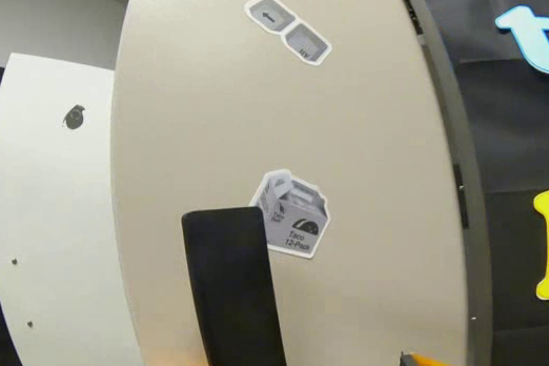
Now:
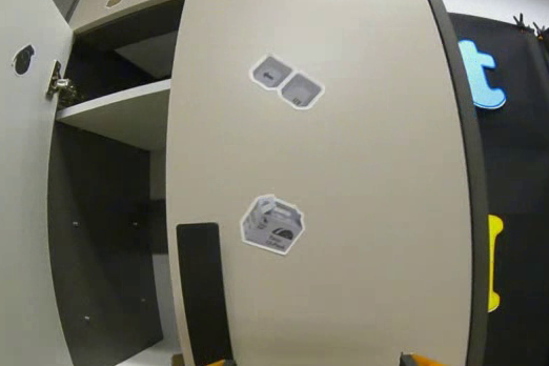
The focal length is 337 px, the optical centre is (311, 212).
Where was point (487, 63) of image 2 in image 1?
[548, 26]
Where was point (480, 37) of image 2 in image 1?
[535, 0]
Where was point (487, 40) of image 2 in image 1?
[544, 2]
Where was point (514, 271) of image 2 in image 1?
out of view
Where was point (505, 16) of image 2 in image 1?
out of view
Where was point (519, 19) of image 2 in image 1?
out of view
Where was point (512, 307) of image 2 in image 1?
out of view
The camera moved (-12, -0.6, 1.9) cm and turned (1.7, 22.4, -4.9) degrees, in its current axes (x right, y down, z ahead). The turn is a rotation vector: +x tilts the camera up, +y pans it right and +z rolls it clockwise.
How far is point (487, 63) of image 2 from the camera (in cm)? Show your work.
In image 1: (548, 26)
Lens distortion: too large to triangulate
Depth ≈ 90.3 cm
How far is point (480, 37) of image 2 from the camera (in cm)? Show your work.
In image 1: (535, 0)
Lens distortion: too large to triangulate
Depth ≈ 92.7 cm
